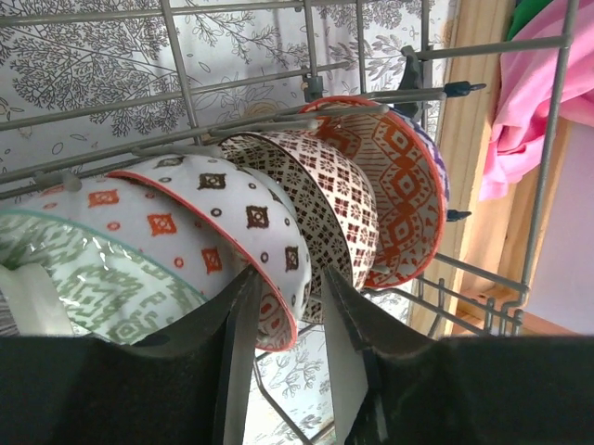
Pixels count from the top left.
the brown-patterned bowl at <327, 189>–pixel <437, 336> distance:
0.09m
depth reading for the red geometric bowl at <401, 185>:
0.24m
the brown-patterned bowl at <327, 189> depth from viewpoint:
0.15m
pixel <437, 336> camera depth:
0.08m
